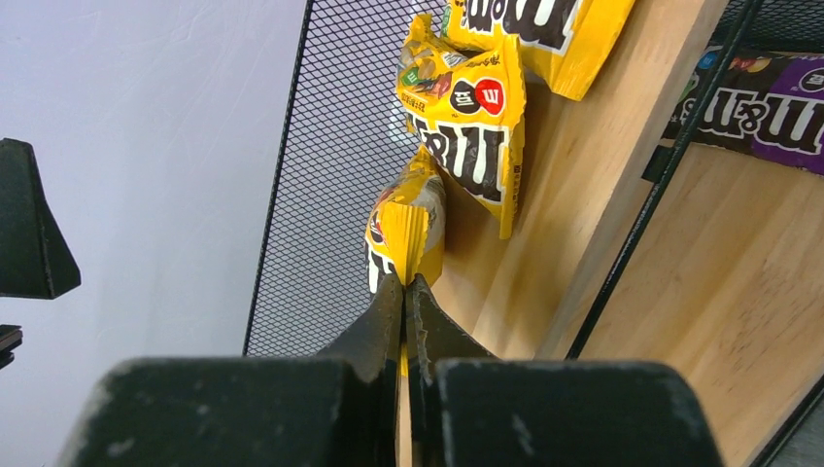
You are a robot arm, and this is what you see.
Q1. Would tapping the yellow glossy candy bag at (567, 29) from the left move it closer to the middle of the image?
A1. no

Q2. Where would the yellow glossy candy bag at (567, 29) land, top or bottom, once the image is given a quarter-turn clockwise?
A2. bottom

